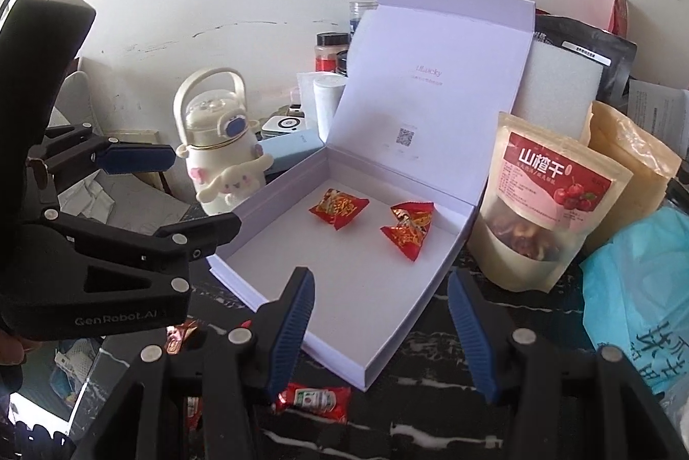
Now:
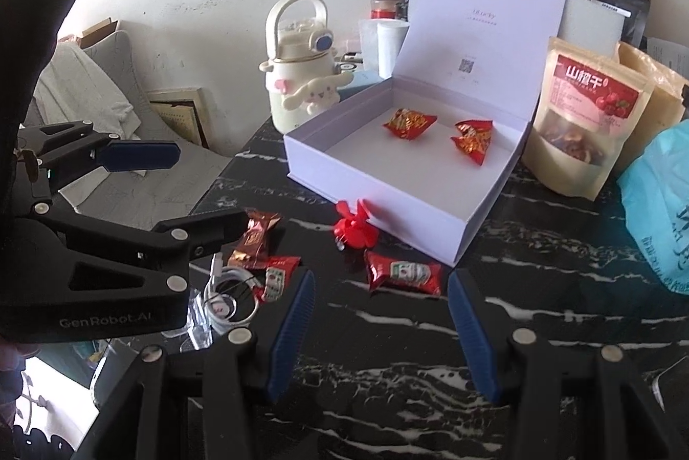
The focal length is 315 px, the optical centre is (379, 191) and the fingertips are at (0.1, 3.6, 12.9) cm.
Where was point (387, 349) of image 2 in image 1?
out of view
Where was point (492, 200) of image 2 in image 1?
[421, 307]
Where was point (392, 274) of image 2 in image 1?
[295, 402]
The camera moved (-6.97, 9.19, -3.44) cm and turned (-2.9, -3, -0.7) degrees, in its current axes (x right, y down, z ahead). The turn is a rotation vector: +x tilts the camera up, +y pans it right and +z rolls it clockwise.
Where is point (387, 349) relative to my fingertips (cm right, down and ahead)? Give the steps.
Same point in image 1: out of view, so can't triangulate
Depth ≈ 22.1 cm
Right of the camera ≈ 0.6 cm
Down from the camera ≈ 12.1 cm
Offset = (right, down, depth) - fingertips = (0.6, 12.1, 22.1) - (0.1, 3.6, 12.9) = (0.5, 8.5, 9.2) cm
Would the fingertips close on that exact spot? no
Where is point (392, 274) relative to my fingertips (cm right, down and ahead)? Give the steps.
Same point in image 1: (295, 402)
Lens distortion: too large to triangulate
Depth ≈ 25.5 cm
Right of the camera ≈ 1.0 cm
Down from the camera ≈ 6.9 cm
Offset = (right, down, depth) - fingertips = (1.0, 6.9, 25.5) - (0.1, 3.6, 12.9) = (0.9, 3.3, 12.6) cm
Would the fingertips close on that exact spot? no
